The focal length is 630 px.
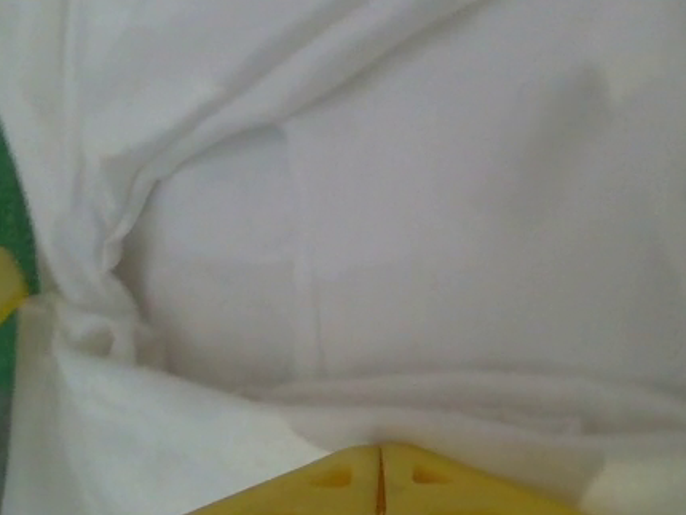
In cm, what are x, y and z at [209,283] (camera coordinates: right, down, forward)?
(-3.5, 0.7, 16.6)

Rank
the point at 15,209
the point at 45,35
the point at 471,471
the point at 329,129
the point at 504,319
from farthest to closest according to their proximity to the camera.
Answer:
1. the point at 15,209
2. the point at 45,35
3. the point at 329,129
4. the point at 504,319
5. the point at 471,471

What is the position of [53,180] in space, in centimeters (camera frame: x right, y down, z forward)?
(-8.3, -2.2, 18.4)

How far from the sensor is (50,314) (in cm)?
19.5

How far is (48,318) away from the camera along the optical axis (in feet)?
0.64

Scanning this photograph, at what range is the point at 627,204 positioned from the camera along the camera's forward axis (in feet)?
0.28

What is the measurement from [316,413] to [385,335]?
0.02 meters

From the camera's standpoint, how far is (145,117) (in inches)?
5.89

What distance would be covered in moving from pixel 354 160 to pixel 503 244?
1.40 inches

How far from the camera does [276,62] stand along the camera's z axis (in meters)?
0.12

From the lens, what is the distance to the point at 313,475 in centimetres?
8.0

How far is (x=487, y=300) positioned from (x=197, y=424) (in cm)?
7.3

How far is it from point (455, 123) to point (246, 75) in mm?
47

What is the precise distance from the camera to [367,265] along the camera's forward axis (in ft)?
0.40

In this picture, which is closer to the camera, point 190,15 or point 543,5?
point 543,5

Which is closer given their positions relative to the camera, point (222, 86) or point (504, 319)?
point (504, 319)

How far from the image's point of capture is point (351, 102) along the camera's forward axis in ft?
0.39

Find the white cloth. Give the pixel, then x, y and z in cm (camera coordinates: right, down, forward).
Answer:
(501, 180), at (2.6, -1.2, 9.9)
